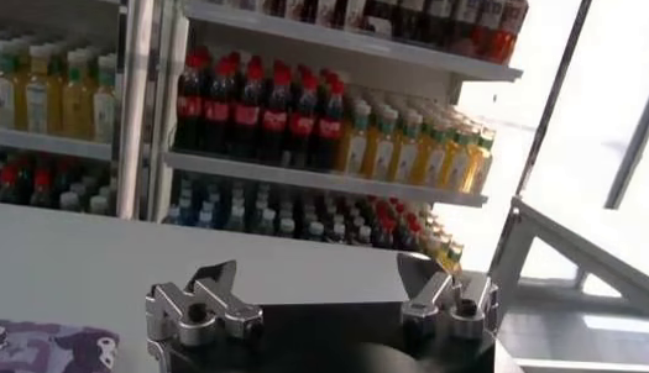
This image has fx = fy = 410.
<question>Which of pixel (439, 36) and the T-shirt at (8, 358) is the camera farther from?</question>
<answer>pixel (439, 36)</answer>
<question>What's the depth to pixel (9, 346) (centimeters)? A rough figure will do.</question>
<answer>27</answer>
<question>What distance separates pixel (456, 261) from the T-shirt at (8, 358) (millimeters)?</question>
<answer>1120</answer>
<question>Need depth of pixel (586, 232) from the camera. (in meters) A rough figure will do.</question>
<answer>0.84</answer>
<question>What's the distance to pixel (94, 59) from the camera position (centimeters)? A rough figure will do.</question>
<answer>94</answer>
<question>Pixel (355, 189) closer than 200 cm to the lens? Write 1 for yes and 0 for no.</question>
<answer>1</answer>
